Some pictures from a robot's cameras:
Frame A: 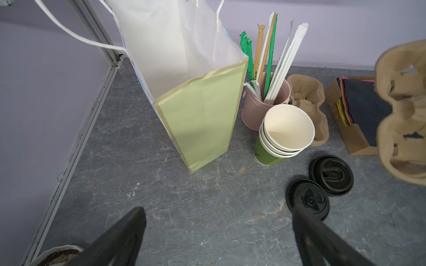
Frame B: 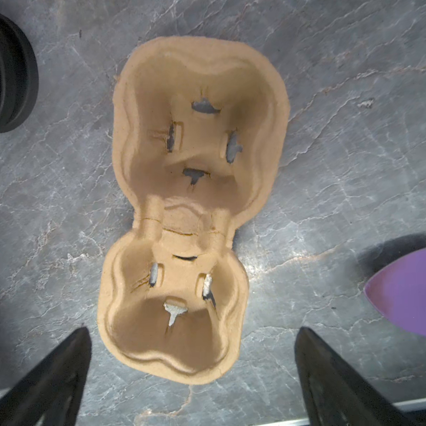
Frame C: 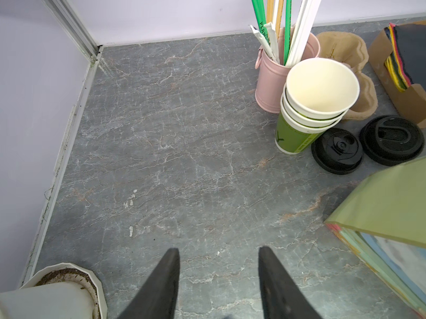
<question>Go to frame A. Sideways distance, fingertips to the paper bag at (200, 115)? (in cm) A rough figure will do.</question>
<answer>2 cm to the left</answer>
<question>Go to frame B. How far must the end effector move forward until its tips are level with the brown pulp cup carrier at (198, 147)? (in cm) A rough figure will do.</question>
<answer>about 13 cm</answer>
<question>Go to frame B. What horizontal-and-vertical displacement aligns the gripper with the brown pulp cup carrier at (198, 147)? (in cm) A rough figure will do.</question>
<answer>1 cm to the right, 4 cm up</answer>
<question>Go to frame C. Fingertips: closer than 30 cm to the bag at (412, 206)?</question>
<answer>yes</answer>
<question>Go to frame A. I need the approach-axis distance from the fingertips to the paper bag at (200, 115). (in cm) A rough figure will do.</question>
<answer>about 12 cm</answer>
